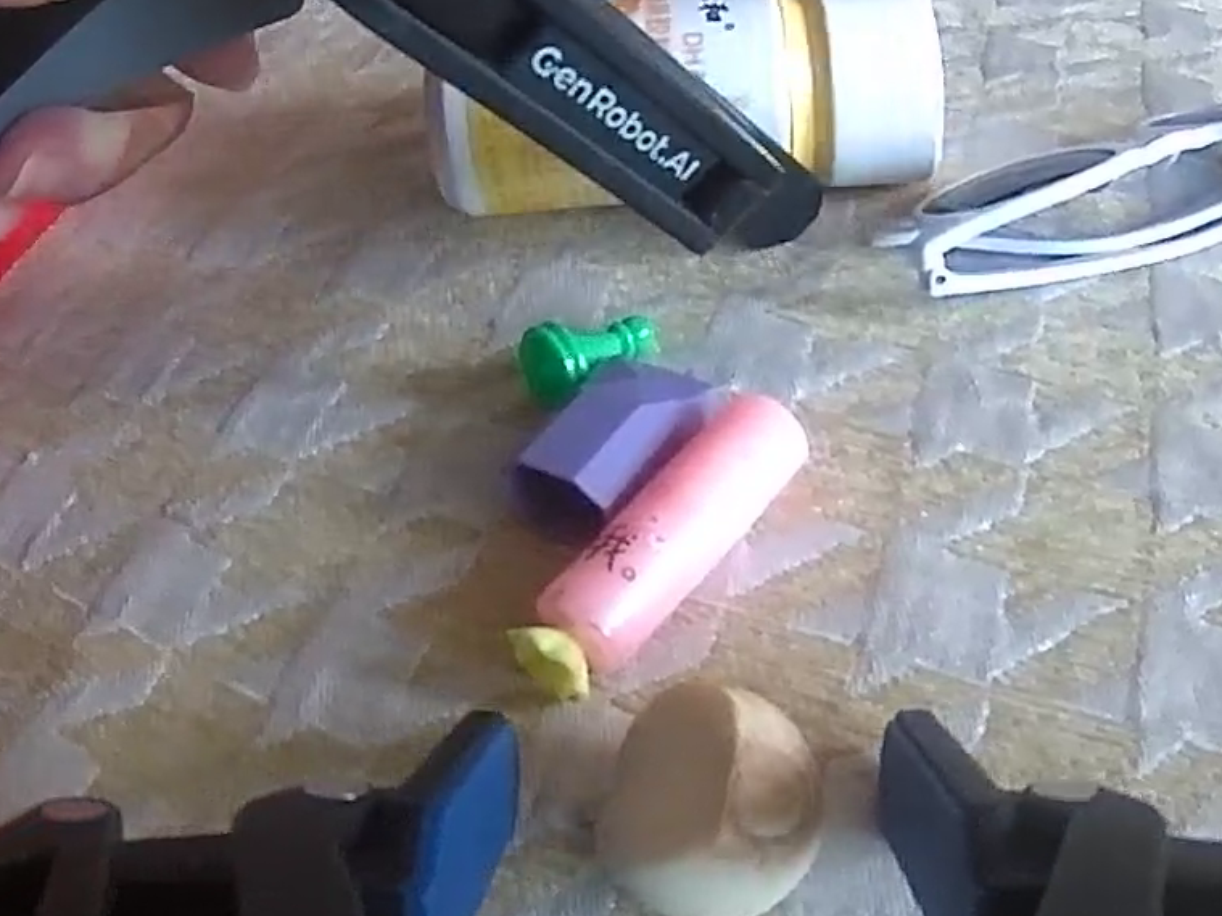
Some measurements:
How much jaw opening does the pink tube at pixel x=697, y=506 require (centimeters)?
1.6 cm
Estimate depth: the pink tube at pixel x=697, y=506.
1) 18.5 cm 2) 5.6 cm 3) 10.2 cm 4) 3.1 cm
1
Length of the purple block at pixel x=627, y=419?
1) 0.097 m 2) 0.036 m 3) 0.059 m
2
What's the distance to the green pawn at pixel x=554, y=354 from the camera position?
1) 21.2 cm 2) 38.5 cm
1
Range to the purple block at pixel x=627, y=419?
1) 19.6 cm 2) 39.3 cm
1
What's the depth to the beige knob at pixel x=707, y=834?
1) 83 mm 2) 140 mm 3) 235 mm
2
